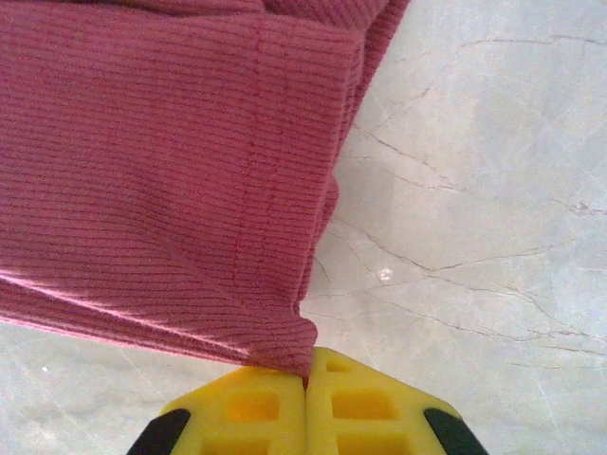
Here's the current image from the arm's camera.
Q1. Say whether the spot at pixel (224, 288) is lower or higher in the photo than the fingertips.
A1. higher

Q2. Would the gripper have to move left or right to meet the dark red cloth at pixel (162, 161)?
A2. left

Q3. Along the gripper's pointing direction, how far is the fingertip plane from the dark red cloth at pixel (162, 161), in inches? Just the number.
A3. 0.3

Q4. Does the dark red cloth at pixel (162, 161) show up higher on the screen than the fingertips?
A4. yes

